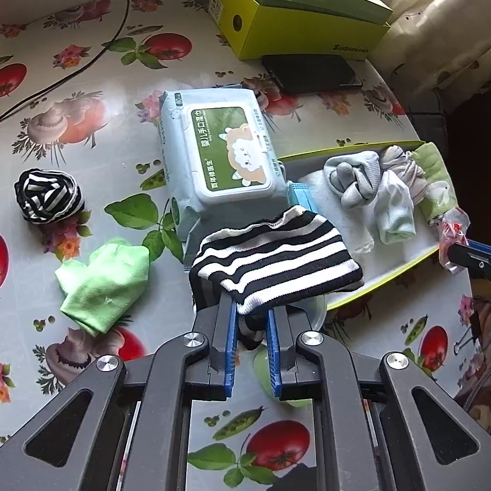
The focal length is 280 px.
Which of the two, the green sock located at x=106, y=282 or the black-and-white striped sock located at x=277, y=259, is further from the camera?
the green sock

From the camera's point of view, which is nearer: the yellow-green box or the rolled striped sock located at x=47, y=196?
the rolled striped sock

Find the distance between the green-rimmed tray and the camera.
30.4cm

